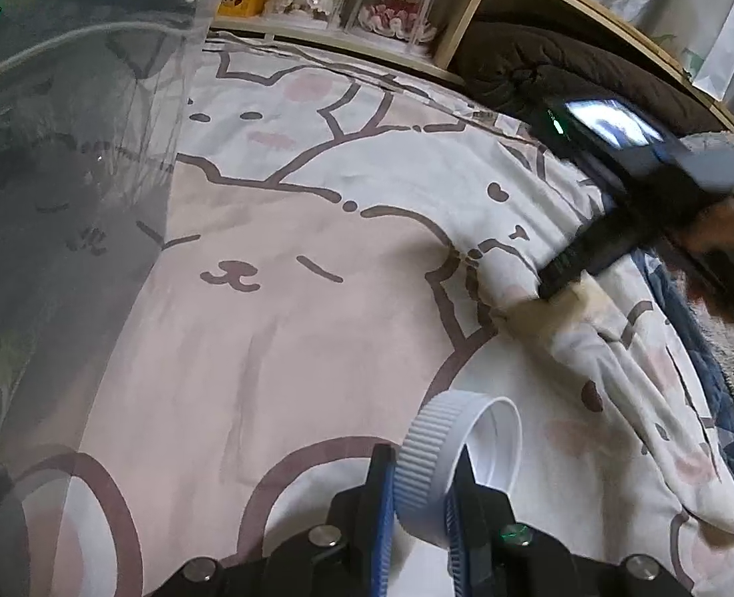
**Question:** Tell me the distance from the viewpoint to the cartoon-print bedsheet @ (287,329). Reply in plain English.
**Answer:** 9.0 in, roughly.

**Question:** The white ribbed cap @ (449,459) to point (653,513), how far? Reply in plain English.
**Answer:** Approximately 8.5 in.

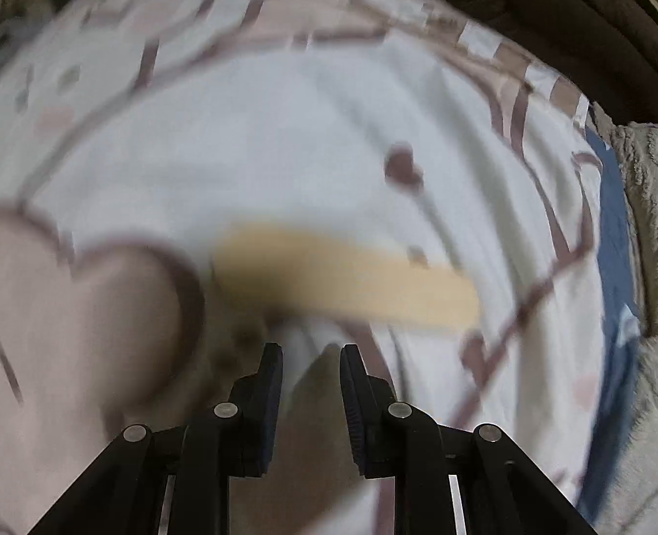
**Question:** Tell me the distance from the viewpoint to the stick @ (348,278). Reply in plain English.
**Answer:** 5.7 in, roughly.

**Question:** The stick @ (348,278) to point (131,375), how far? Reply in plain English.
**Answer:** Approximately 4.5 in.

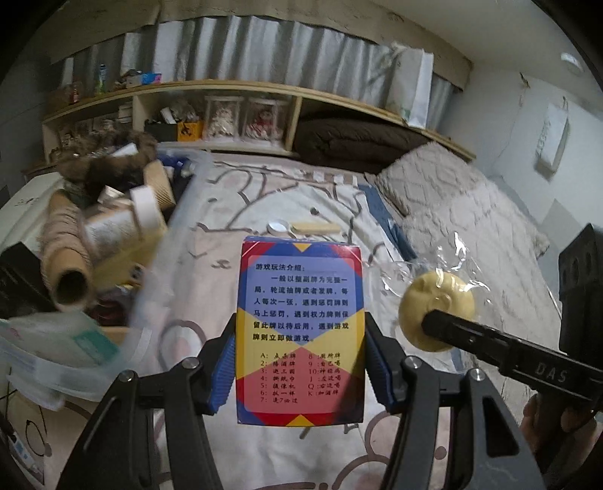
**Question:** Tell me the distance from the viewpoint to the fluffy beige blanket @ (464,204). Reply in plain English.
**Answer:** 21.1 in, roughly.

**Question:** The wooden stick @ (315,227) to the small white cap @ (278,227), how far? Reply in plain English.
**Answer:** Approximately 3.7 in.

